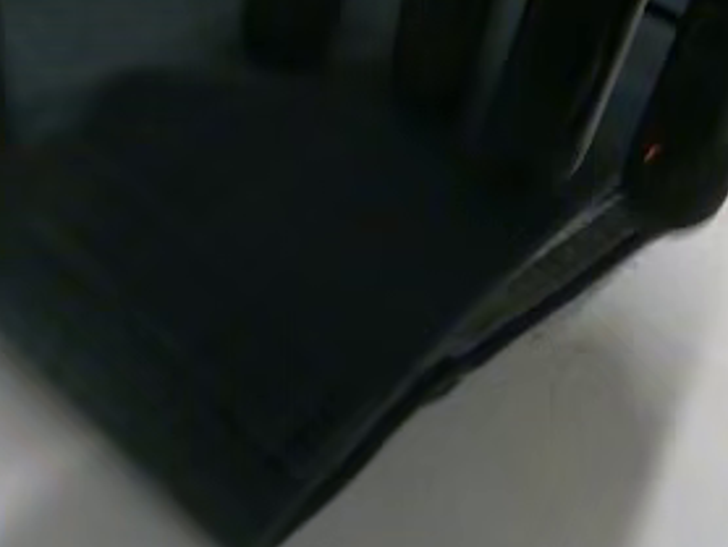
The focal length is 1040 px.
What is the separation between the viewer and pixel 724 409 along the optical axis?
0.173m

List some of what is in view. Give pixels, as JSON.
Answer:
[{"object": "cloth", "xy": [213, 273]}]

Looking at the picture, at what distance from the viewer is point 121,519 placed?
0.134 m

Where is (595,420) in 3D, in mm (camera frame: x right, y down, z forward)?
(36, 23, 162)

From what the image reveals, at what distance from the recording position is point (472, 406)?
0.518ft

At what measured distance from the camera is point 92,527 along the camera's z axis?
13.2 cm

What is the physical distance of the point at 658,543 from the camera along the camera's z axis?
14.9cm

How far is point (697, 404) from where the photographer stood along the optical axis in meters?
0.172

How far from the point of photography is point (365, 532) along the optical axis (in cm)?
14.0

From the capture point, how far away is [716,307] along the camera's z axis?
0.635 ft
